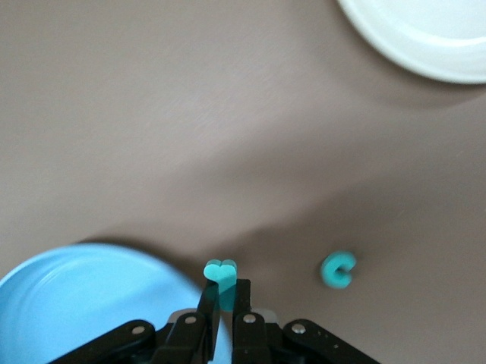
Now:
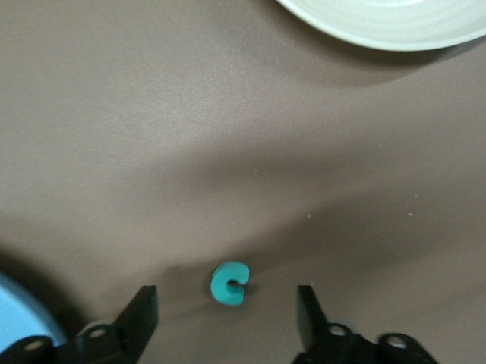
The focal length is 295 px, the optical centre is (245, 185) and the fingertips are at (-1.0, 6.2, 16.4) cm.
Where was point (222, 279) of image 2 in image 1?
[331, 267]
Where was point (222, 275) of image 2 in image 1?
[331, 264]
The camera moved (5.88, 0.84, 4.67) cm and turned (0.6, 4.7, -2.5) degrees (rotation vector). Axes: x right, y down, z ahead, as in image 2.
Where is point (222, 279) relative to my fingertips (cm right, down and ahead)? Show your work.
Same point in image 1: (331, 267)
Lens distortion: small
With the camera's turn undone = (331, 267) rotated by (-0.6, -4.7, 2.5) degrees = (302, 272)
Shift in x = 302 − 222 = 80 px
Pixels from centre = 302 − 245 = 57 px
Depth = (focal length × move right − pixels from centre × move ahead) / shift = (295 × 5.88 − 57 × 4.67) / 80 = (1734.6 − 266.19) / 80 = 1468.41 / 80 = 18.4 cm
Right of the camera = (x − centre x) × depth / focal length = (222 − 245) × 18.4 / 295 = -1.4 cm
Down from the camera = (y − centre y) × depth / focal length = (279 − 185) × 18.4 / 295 = 5.9 cm
Offset = (right, down, depth) − fingertips = (-1.4, 5.9, 18.4) − (-1.0, 6.2, 16.4) = (-0.4, -0.3, 2.0) cm
Is that point where the fingertips would close? no
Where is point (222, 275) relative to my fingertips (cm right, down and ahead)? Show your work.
Same point in image 1: (331, 264)
Lens distortion: small
With the camera's turn undone = (331, 264) rotated by (-0.6, -4.7, 2.5) degrees = (302, 269)
Shift in x = 302 − 222 = 80 px
Pixels from centre = 302 − 245 = 57 px
Depth = (focal length × move right − pixels from centre × move ahead) / shift = (295 × 5.88 − 57 × 4.67) / 80 = (1734.6 − 266.19) / 80 = 1468.41 / 80 = 18.4 cm
Right of the camera = (x − centre x) × depth / focal length = (222 − 245) × 18.4 / 295 = -1.4 cm
Down from the camera = (y − centre y) × depth / focal length = (275 − 185) × 18.4 / 295 = 5.6 cm
Offset = (right, down, depth) − fingertips = (-1.4, 5.6, 18.4) − (-1.0, 6.2, 16.4) = (-0.4, -0.6, 2.0) cm
Is that point where the fingertips would close? no
